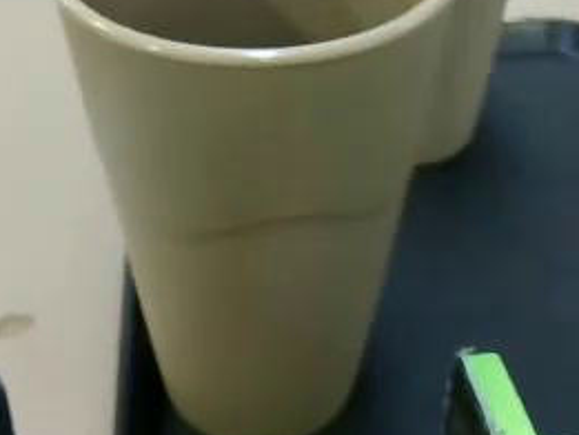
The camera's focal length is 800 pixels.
camera to the spot at (145, 367) distance pls
10.5 in
Give me the range from the camera to the spot at (245, 54).
5.2 in
What depth would a depth sensor at the camera report for the spot at (114, 169)?
6.9 in
How far into the scene is the spot at (269, 69), counting from the camera?
5.3 in
